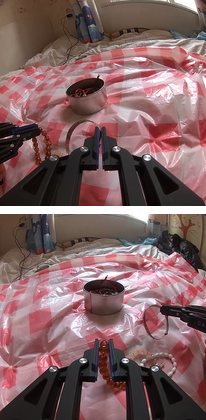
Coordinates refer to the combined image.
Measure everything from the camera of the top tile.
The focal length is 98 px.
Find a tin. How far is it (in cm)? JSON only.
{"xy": [88, 99], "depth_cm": 19.9}
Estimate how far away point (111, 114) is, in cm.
18.5
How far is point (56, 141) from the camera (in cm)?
18.0
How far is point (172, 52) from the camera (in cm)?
27.7
